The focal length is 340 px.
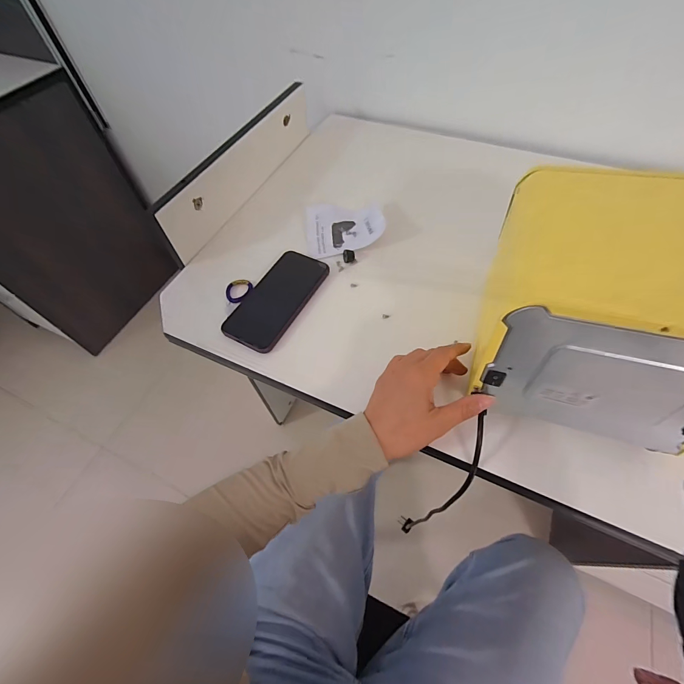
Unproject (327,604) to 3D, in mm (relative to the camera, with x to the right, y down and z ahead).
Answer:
(-20, 358, 467)

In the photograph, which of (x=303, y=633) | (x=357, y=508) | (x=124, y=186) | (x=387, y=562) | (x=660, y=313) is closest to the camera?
(x=660, y=313)

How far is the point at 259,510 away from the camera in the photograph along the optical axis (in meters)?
0.30

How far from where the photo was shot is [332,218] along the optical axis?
533 millimetres

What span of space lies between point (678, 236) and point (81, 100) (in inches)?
52.91

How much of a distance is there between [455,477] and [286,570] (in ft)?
2.07

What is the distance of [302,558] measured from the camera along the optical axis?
1.603 feet

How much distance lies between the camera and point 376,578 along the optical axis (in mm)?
913

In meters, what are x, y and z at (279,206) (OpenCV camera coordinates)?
(-0.104, -0.226, 0.572)

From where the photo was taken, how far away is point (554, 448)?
1.150 feet

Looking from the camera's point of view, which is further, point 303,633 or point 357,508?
point 357,508

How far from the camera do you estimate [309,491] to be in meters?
0.31

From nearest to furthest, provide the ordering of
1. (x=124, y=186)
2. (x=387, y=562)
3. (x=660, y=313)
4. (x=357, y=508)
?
(x=660, y=313)
(x=357, y=508)
(x=387, y=562)
(x=124, y=186)

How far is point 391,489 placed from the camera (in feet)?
3.27

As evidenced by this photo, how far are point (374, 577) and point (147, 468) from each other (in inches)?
36.32

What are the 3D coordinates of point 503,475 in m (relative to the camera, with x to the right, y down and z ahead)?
(0.159, 0.132, 0.338)

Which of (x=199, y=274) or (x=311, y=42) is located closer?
(x=199, y=274)

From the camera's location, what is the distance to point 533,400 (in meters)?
0.32

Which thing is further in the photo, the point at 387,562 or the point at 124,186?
the point at 124,186

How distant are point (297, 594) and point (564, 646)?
37.4 centimetres

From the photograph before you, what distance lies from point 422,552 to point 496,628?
0.50 metres

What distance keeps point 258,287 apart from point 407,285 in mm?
207

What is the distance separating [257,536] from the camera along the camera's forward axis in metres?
0.30
